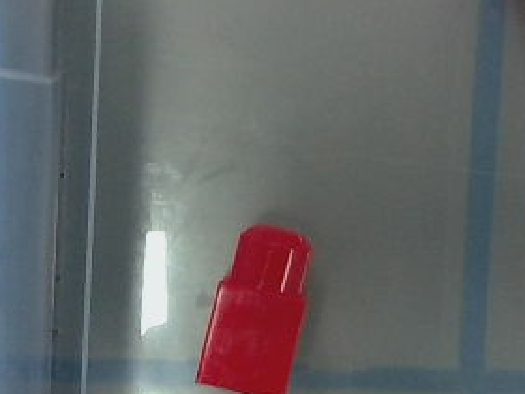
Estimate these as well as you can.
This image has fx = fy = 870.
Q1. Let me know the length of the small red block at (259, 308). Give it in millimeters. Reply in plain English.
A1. The longest visible dimension of the small red block at (259, 308) is 57 mm.

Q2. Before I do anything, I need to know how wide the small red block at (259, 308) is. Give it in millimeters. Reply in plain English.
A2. Edge to edge, the small red block at (259, 308) spans 30 mm.

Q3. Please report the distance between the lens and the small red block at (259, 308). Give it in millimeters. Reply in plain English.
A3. The distance from the camera to the small red block at (259, 308) is 294 mm.

